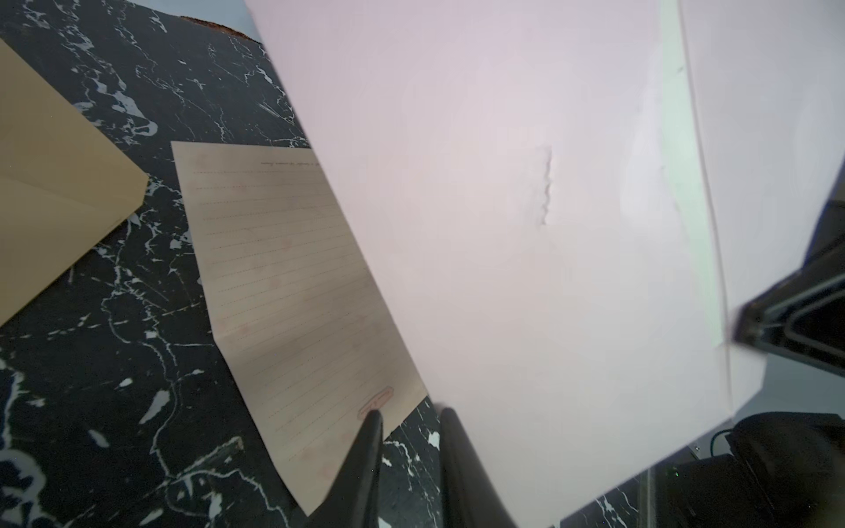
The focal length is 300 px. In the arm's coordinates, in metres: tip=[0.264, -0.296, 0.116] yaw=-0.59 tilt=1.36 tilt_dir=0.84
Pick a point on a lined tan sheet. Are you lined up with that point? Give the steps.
Lined tan sheet: pixel (306, 336)
Going straight down, the gripper lands at: (414, 424)
Offset right in the image ≈ -0.023 m
Offset up in the image ≈ 0.082 m
Image right, in the arm's axes = (cos(yaw), sin(yaw)) = (cos(-0.59), sin(-0.59)) = (0.831, -0.556)
Image up, in the arm's axes = (-sin(yaw), cos(yaw)) = (0.556, 0.831)
Move = offset right · image right + offset up · image up = -0.023 · (0.831, -0.556) + 0.082 · (0.556, 0.831) = (0.026, 0.081) m
New position = tip + move = (0.264, -0.296) + (0.026, 0.081) = (0.290, -0.215) m
Distance to move = √(0.026² + 0.081²) = 0.085 m
Lined up (within 0.02 m)? 0.085 ≥ 0.02, so no
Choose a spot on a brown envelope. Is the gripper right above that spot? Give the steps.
Brown envelope: pixel (71, 184)
Going straight down, the gripper lands at: (414, 424)
Offset right in the image ≈ -0.178 m
Offset up in the image ≈ 0.119 m
Image right, in the arm's axes = (cos(yaw), sin(yaw)) = (cos(-0.59), sin(-0.59)) = (0.831, -0.556)
Image up, in the arm's axes = (-sin(yaw), cos(yaw)) = (0.556, 0.831)
Move = offset right · image right + offset up · image up = -0.178 · (0.831, -0.556) + 0.119 · (0.556, 0.831) = (-0.082, 0.198) m
New position = tip + move = (0.264, -0.296) + (-0.082, 0.198) = (0.182, -0.098) m
Distance to move = √((-0.082)² + 0.198²) = 0.214 m
Lined up (within 0.02 m)? 0.214 ≥ 0.02, so no
